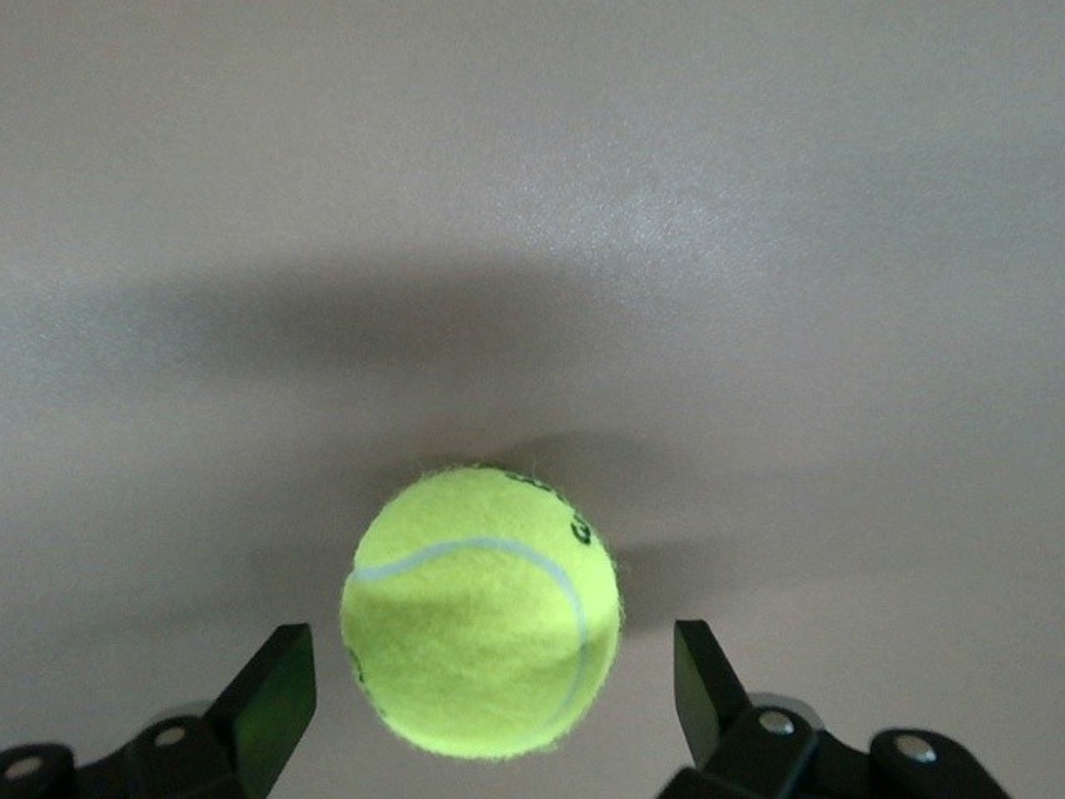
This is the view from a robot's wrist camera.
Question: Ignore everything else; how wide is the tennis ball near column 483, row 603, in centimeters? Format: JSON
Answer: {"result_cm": 6.2}

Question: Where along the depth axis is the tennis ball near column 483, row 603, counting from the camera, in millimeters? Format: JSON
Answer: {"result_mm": 133}

